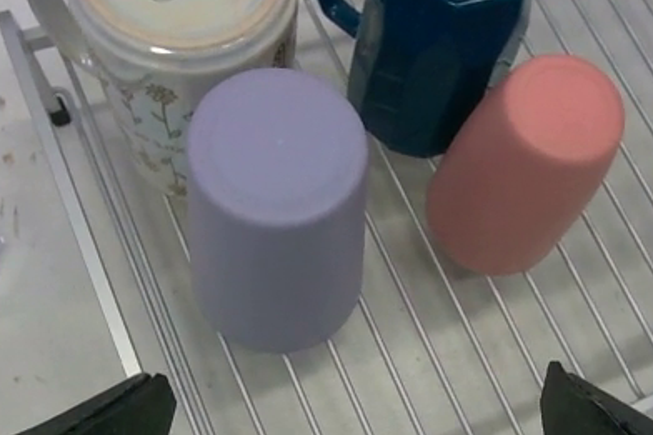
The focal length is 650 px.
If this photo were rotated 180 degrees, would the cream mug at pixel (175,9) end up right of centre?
yes
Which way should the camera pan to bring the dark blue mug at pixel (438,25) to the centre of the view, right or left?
right
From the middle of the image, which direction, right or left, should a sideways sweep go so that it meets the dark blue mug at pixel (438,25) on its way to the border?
right
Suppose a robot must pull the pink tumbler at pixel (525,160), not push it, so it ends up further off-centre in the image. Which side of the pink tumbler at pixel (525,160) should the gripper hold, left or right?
right
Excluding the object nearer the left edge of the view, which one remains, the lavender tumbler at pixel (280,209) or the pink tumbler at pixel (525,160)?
the pink tumbler
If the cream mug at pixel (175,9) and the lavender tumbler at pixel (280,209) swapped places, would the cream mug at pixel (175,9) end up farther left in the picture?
no
